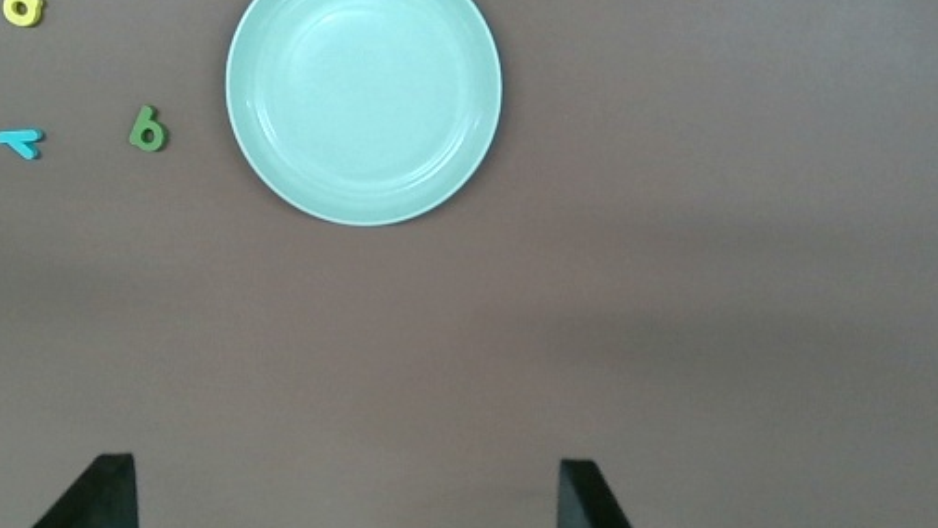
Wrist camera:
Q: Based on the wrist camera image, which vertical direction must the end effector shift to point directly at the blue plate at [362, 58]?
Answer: Up.
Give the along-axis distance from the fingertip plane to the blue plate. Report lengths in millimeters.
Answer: 384 mm.
